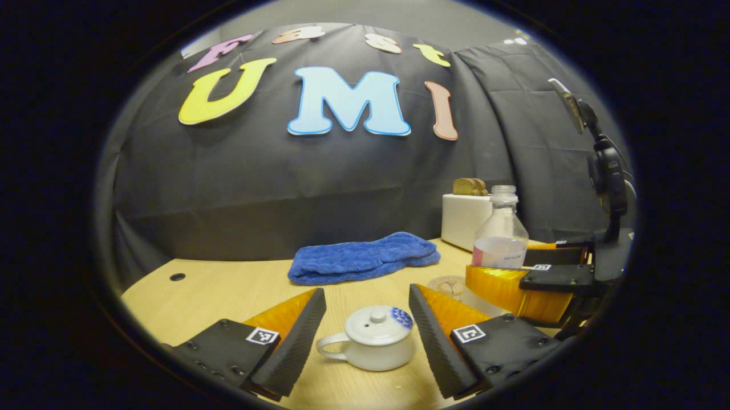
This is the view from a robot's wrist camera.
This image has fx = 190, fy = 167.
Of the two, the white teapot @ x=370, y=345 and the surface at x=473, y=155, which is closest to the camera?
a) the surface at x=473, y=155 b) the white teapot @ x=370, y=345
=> b) the white teapot @ x=370, y=345
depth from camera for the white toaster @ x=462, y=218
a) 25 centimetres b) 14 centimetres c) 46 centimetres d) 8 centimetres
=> c) 46 centimetres
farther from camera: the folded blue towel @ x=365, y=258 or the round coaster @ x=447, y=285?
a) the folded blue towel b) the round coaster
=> a) the folded blue towel
